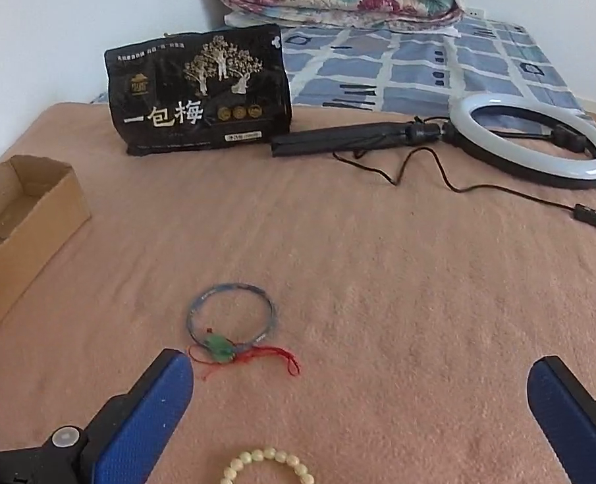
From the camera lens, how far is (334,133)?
0.47 m

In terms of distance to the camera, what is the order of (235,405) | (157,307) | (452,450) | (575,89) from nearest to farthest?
(452,450) → (235,405) → (157,307) → (575,89)

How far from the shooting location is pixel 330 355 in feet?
0.91

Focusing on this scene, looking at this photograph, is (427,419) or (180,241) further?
(180,241)

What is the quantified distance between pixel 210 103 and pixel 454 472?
18.16 inches

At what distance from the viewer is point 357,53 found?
2.746ft

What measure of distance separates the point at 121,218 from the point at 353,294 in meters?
0.27

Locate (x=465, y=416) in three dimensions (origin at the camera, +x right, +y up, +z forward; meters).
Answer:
(0.105, -0.115, 0.230)

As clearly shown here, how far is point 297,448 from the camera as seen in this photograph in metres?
0.23

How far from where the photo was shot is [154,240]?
385 millimetres

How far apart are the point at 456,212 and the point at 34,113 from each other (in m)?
0.76

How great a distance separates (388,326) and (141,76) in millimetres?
419

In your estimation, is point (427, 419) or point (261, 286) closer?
point (427, 419)

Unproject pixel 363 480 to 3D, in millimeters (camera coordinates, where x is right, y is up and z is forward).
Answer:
(34, -141, 209)

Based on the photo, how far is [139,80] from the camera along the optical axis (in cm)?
46.4

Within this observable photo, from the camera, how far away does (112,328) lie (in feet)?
1.01

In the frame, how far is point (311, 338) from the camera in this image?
0.947ft

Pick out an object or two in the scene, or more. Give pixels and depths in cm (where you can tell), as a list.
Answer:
- black snack bag [202, 101]: 47.7 cm
- folded tripod [535, 137]: 49.0 cm
- bangle [232, 315]
